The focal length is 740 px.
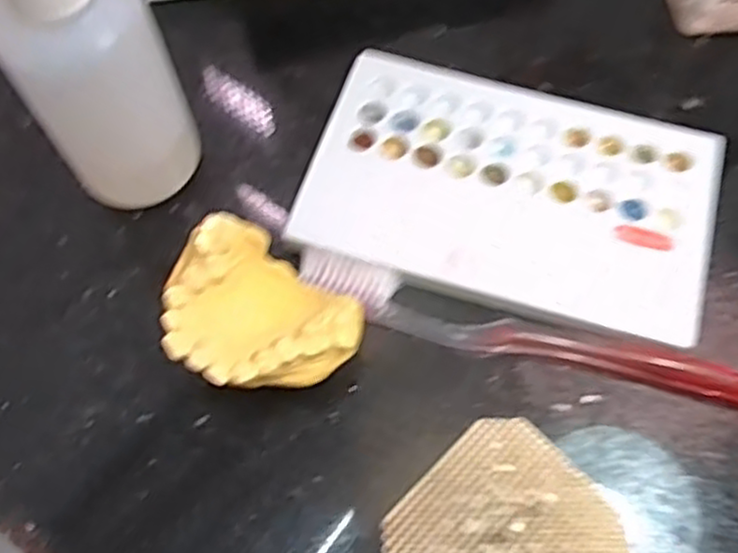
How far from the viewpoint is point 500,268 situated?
27.2 centimetres

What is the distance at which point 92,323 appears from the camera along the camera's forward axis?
27.7cm

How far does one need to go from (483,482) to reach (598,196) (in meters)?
0.120

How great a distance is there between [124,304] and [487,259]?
0.449 ft

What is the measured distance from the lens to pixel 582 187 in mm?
286

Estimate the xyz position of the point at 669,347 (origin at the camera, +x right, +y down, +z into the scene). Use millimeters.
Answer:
(108, 25, 261)

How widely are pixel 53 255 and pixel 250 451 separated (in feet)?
0.363

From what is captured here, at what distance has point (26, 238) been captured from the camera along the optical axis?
29.1cm

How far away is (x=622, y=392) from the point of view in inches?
10.32

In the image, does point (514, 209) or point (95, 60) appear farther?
point (514, 209)

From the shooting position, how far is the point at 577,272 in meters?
0.271

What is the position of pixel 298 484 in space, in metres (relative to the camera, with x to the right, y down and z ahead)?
(-0.024, 0.071, 0.252)

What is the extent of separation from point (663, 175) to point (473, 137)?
3.00 inches

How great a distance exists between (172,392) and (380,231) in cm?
9.5

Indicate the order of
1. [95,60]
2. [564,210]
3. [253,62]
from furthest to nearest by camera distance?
[253,62], [564,210], [95,60]

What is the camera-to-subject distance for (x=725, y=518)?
0.803 ft

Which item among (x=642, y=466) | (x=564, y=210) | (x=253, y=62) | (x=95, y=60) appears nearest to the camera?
(x=95, y=60)

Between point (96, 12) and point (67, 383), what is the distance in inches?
5.07

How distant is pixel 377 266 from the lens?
27.2 centimetres

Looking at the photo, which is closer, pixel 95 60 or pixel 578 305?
pixel 95 60

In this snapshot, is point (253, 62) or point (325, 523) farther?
point (253, 62)

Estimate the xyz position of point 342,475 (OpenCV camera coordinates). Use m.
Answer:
(-0.009, 0.068, 0.253)

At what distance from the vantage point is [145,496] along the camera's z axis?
250 mm
